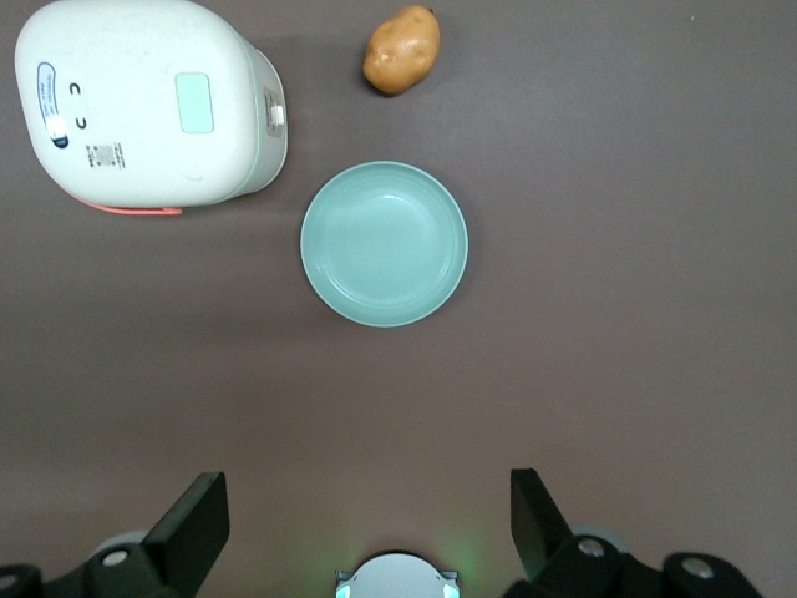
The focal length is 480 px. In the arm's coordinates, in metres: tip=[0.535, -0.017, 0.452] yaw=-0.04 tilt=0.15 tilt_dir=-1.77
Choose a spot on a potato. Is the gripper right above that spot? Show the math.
Potato: at (402, 50)
Going straight down, the gripper lands at: (405, 241)
Gap right in the picture ≈ 0.002 m
Gap up in the picture ≈ 0.202 m
Picture right, in the arm's axes = (cos(yaw), sin(yaw)) = (cos(-0.04), sin(-0.04)) = (0.999, -0.040)
Picture up, in the arm's axes = (-sin(yaw), cos(yaw)) = (0.040, 0.999)
Move = gap right × picture right + gap up × picture up = 0.002 × (0.999, -0.040) + 0.202 × (0.040, 0.999) = (0.010, 0.202) m
Goal = tip + move = (0.535, -0.017) + (0.010, 0.202) = (0.545, 0.185) m
Distance to move = √(0.010² + 0.202²) = 0.202 m
Lined up (within 0.02 m)? 0.202 ≥ 0.02, so no
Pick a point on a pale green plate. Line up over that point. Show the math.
Pale green plate: at (382, 229)
Going straight down, the gripper lands at: (405, 241)
Gap right in the picture ≈ -0.028 m
Gap up in the picture ≈ 0.015 m
Picture right, in the arm's axes = (cos(yaw), sin(yaw)) = (cos(-0.04), sin(-0.04)) = (0.999, -0.040)
Picture up, in the arm's axes = (-sin(yaw), cos(yaw)) = (0.040, 0.999)
Move = gap right × picture right + gap up × picture up = -0.028 × (0.999, -0.040) + 0.015 × (0.040, 0.999) = (-0.027, 0.016) m
Goal = tip + move = (0.535, -0.017) + (-0.027, 0.016) = (0.508, -0.001) m
Distance to move = √((-0.027)² + 0.016²) = 0.031 m
Lined up before the move (within 0.02 m)? 0.031 ≥ 0.02, so no
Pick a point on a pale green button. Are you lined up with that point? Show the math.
Pale green button: at (194, 105)
Going straight down, the gripper lands at: (405, 241)
Gap right in the picture ≈ -0.160 m
Gap up in the picture ≈ 0.141 m
Picture right, in the arm's axes = (cos(yaw), sin(yaw)) = (cos(-0.04), sin(-0.04)) = (0.999, -0.040)
Picture up, in the arm's axes = (-sin(yaw), cos(yaw)) = (0.040, 0.999)
Move = gap right × picture right + gap up × picture up = -0.160 × (0.999, -0.040) + 0.141 × (0.040, 0.999) = (-0.154, 0.147) m
Goal = tip + move = (0.535, -0.017) + (-0.154, 0.147) = (0.381, 0.130) m
Distance to move = √((-0.154)² + 0.147²) = 0.213 m
Lined up (within 0.02 m)? 0.213 ≥ 0.02, so no
